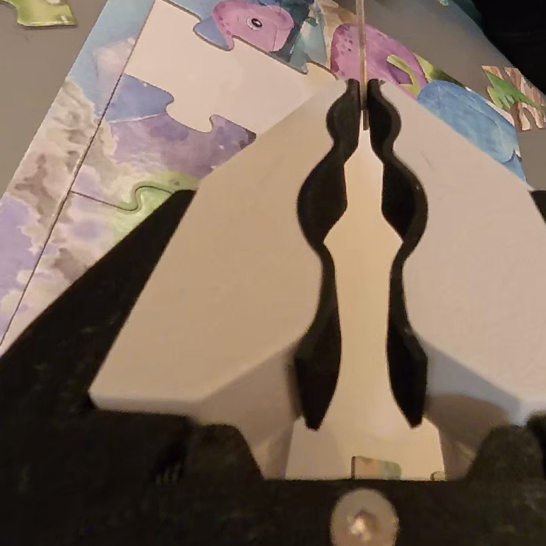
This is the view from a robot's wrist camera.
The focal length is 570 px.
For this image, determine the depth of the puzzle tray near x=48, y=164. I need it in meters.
0.160 m or so.
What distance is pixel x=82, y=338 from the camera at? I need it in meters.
I'd say 0.080 m.
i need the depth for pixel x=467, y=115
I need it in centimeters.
Around 27.9 cm.
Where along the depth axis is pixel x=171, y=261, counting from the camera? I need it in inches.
Maybe 3.4 in.
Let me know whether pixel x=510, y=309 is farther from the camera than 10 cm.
no
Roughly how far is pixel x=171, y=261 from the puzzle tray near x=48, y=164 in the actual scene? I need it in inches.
3.5 in or so.
